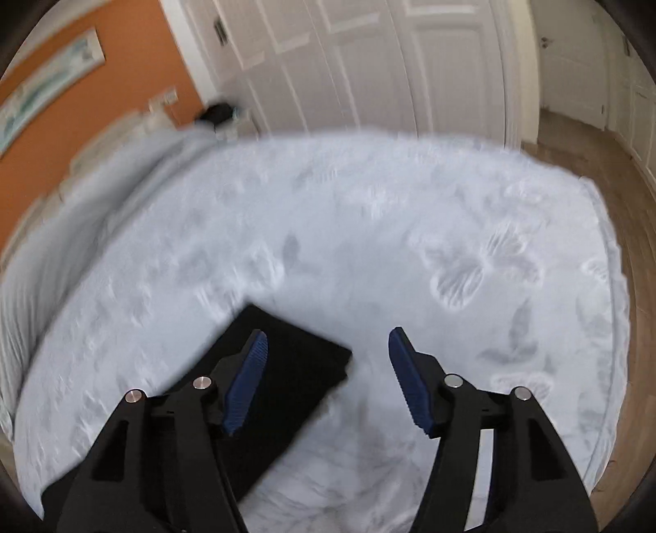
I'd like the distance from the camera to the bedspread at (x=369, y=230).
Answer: approximately 10.5 inches
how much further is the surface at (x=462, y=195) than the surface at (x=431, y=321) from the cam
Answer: approximately 3.5 inches
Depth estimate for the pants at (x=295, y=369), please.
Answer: approximately 7.0 inches
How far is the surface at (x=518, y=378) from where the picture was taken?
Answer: approximately 4.9 inches
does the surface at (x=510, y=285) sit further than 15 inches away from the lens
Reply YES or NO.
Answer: NO
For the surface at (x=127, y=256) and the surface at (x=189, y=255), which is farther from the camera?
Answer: the surface at (x=127, y=256)
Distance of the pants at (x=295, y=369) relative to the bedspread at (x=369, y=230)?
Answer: approximately 6.4 inches
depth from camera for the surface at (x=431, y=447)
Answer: approximately 4.6 inches
